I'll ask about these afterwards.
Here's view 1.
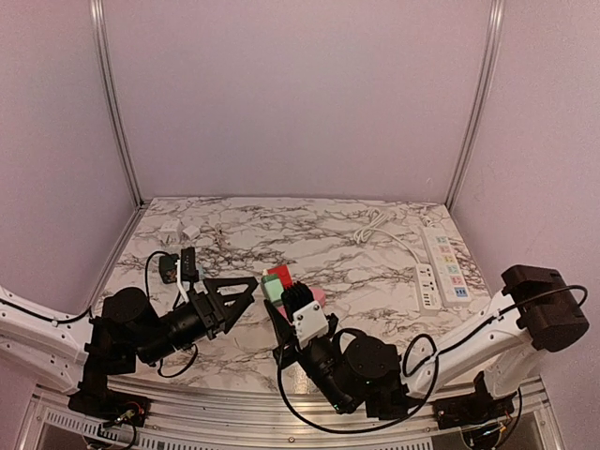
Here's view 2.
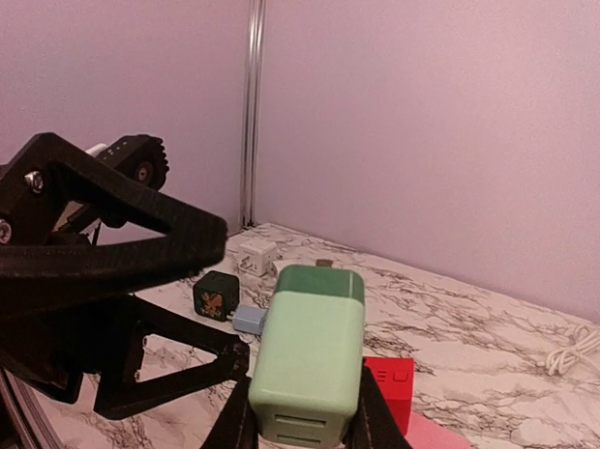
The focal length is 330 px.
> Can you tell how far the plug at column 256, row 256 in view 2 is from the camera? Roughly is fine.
Roughly 62 cm.
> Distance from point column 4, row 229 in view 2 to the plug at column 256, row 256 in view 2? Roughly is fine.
Roughly 56 cm.
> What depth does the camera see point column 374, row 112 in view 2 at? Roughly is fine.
Roughly 71 cm.
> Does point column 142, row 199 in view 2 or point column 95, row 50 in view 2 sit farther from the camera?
Point column 95, row 50 in view 2.
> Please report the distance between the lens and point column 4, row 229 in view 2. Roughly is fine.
Roughly 7 cm.
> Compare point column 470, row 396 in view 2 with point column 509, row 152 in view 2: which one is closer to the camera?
Point column 470, row 396 in view 2.
